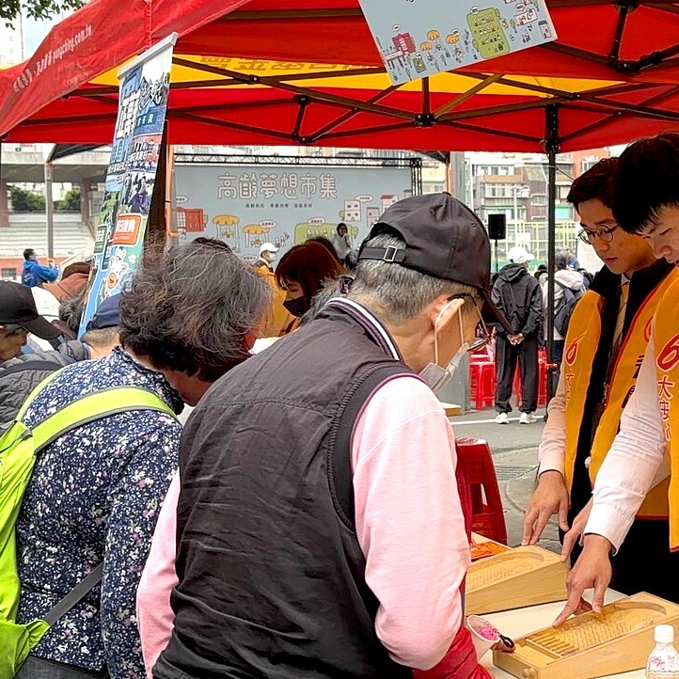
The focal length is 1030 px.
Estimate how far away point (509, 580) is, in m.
2.436
